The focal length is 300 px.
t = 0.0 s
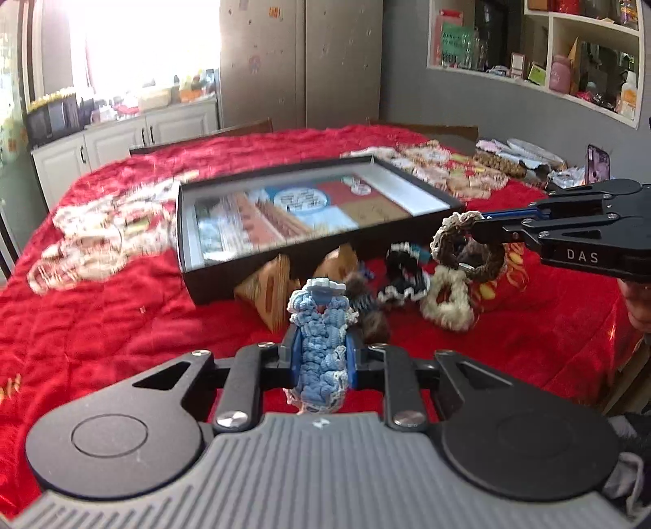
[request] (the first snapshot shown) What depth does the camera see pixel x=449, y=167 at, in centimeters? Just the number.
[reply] 56.8
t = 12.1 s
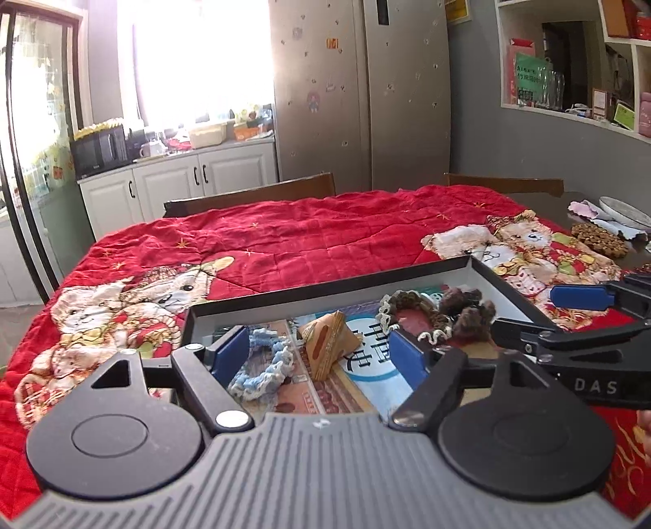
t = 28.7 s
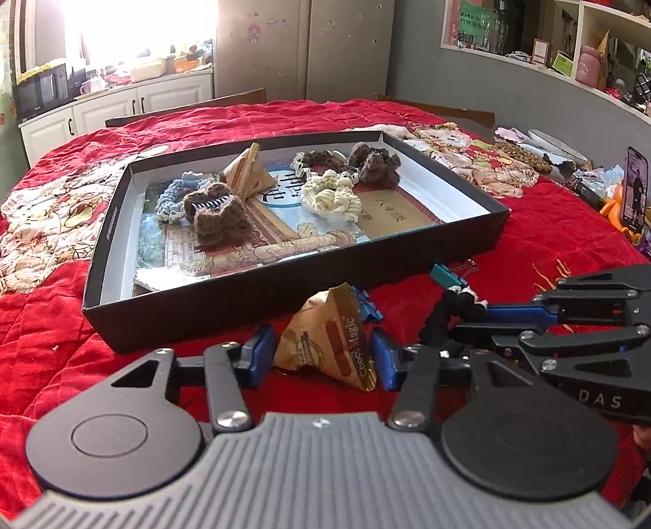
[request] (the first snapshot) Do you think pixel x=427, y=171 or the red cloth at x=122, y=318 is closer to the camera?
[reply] red cloth at x=122, y=318
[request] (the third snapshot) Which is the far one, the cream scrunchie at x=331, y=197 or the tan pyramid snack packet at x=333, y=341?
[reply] cream scrunchie
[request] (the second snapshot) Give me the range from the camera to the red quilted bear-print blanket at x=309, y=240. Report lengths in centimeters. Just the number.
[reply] 47.1
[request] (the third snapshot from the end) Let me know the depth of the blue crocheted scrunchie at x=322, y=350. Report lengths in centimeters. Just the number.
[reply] 13.5
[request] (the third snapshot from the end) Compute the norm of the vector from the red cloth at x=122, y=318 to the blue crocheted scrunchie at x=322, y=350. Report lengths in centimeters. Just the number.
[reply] 20.9
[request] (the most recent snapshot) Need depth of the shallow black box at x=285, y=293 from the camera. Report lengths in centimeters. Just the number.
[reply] 16.9
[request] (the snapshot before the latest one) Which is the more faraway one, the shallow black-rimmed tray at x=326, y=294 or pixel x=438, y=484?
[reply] shallow black-rimmed tray at x=326, y=294
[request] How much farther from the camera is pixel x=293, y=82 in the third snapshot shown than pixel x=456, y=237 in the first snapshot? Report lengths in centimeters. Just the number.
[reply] 107.1
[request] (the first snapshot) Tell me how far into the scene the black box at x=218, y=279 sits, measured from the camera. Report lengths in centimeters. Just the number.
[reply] 24.1
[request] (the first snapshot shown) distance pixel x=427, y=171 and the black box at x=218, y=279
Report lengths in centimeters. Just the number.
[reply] 45.1
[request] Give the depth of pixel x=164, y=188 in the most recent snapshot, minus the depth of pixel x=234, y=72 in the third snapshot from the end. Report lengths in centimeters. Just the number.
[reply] -97.1
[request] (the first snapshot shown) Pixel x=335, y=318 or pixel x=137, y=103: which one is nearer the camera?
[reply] pixel x=335, y=318
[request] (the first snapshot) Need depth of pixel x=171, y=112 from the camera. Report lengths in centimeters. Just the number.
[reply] 152.6
